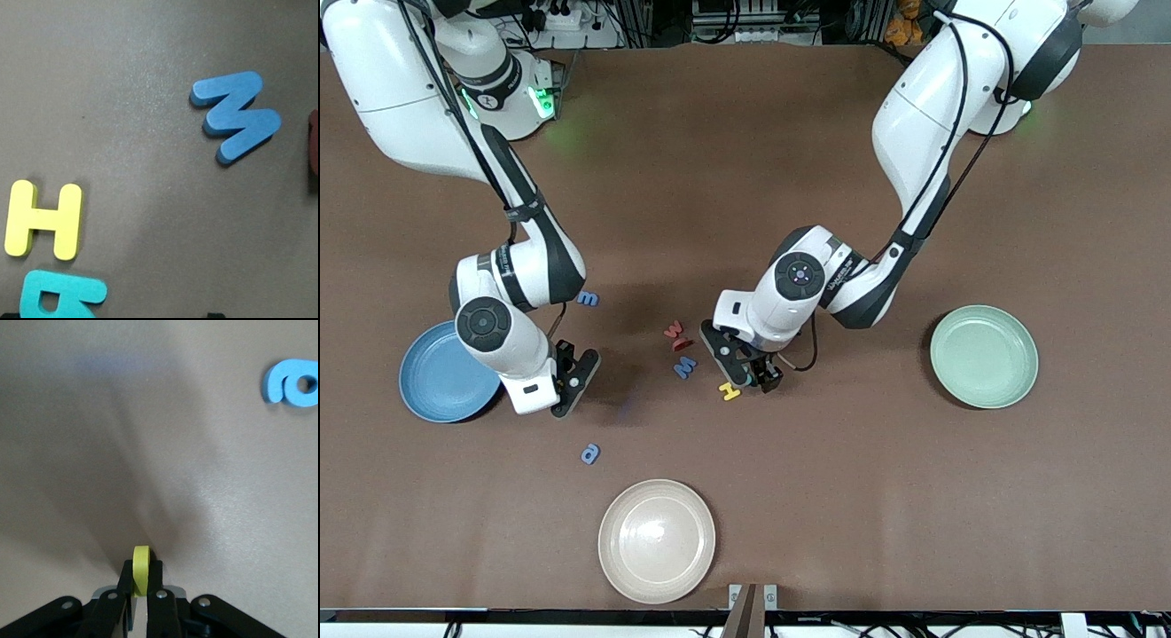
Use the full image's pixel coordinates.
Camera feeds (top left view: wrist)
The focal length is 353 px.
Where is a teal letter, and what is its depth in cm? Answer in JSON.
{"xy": [60, 304], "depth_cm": 14.4}
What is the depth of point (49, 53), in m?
0.162
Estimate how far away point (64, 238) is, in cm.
14.6
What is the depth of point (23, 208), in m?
0.146
